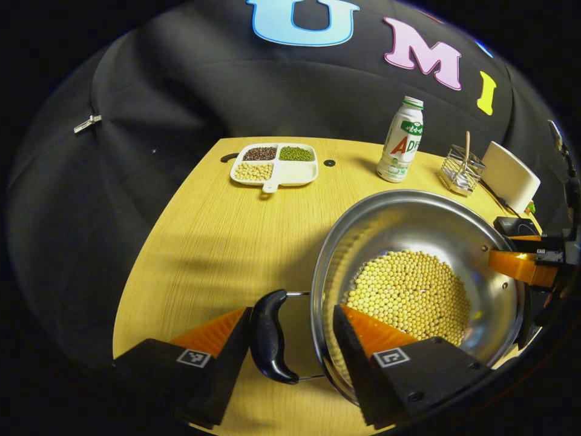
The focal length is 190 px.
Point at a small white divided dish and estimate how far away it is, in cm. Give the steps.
Position in the image: (295, 173)
Edges: (232, 168), (318, 168)
Apparent span = 318 - 232 = 86 px
Actual span ≈ 16.4 cm
Distance = focal length × actual span / apparent span = 190 × 16.4 / 86 = 36.2 cm
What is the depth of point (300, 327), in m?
0.17
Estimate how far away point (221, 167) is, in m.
0.38
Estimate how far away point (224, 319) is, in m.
0.11
